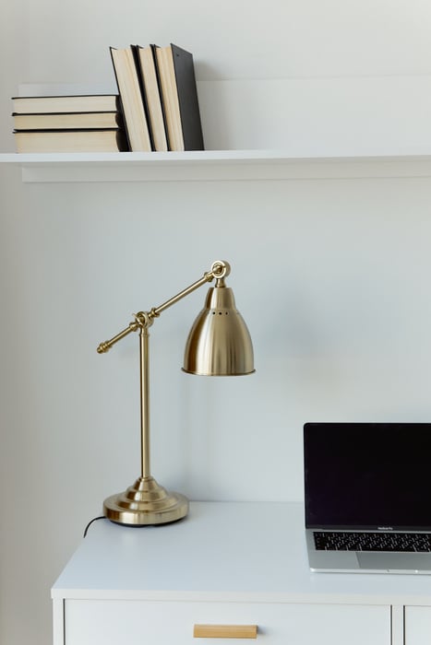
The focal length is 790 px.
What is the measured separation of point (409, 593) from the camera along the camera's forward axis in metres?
1.31

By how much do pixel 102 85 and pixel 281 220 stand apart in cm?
49

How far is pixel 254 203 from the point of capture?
5.70ft

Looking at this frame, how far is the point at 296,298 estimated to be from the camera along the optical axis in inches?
68.9

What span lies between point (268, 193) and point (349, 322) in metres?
0.34

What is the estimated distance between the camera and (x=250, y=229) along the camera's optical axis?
1.74 metres

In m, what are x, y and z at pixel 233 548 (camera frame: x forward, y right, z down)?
(1.49, 0.04, 0.43)

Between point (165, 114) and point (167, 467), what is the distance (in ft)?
2.57

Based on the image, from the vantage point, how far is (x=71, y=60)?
5.73ft

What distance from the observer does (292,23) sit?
1.71 meters

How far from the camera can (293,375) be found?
176 cm

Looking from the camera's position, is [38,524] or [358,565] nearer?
[358,565]

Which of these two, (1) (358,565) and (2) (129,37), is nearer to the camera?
(1) (358,565)

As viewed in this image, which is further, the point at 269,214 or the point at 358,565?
the point at 269,214

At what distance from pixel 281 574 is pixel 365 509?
290mm

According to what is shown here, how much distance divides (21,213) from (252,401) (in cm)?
67

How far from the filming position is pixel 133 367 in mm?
1789

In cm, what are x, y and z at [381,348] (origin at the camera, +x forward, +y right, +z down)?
(174, 37, 6)

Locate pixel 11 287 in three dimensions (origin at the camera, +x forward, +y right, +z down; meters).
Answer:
(1.79, -0.46, -0.08)

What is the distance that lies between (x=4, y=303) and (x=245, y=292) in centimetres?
55

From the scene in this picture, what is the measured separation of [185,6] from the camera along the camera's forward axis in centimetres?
172
